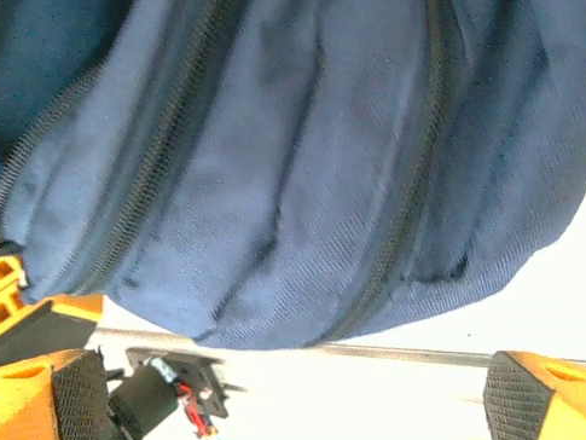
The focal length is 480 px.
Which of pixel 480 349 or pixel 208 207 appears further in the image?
pixel 480 349

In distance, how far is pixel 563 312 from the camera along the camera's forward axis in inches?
8.31

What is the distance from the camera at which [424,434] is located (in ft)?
1.016

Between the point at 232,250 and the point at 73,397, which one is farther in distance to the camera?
the point at 232,250

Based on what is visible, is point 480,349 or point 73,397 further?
point 480,349

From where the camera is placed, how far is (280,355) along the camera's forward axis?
387 millimetres

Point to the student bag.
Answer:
(294,129)

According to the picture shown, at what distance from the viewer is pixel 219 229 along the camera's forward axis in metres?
0.127

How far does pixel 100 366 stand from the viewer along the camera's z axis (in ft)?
0.313

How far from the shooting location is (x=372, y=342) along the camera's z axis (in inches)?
11.98

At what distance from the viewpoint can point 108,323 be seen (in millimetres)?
650

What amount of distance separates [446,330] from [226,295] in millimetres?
168

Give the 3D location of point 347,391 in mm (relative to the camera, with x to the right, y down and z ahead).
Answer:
(39, 122, 346)

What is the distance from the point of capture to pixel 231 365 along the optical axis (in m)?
0.454

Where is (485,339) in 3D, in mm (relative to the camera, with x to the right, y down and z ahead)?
(98, 61, 245)

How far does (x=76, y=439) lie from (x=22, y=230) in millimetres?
70

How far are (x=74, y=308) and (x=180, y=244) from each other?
0.129m

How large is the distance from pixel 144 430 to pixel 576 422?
510mm
